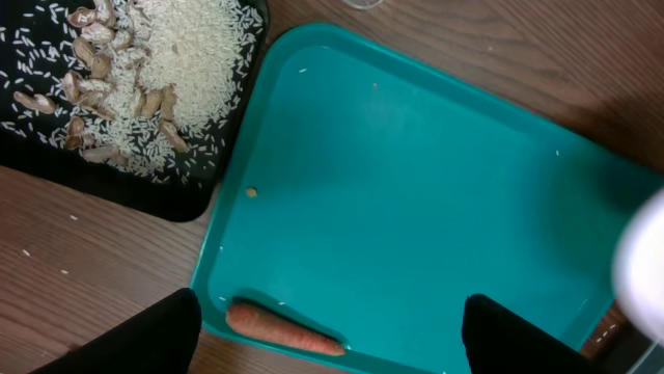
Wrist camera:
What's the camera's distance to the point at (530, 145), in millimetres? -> 309 mm
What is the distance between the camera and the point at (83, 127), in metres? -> 0.273 m
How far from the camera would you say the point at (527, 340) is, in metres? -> 0.067 m
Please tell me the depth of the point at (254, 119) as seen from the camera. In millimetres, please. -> 283 mm
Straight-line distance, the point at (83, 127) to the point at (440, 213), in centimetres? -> 31.9 cm
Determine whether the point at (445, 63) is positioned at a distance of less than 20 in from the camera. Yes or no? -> yes
